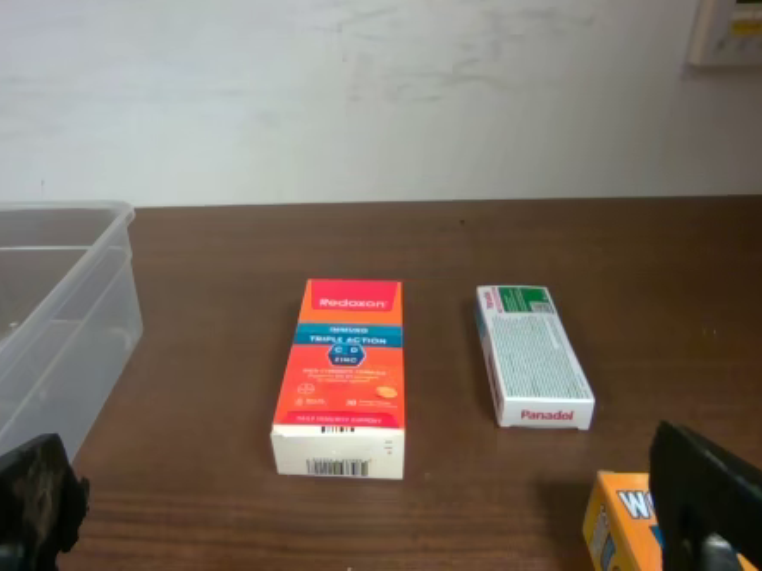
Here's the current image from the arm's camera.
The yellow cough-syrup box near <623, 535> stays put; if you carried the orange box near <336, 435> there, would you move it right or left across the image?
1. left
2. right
2

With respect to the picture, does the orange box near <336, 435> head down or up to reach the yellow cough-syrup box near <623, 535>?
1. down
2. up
1

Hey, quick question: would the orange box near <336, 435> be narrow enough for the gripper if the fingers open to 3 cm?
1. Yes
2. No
2

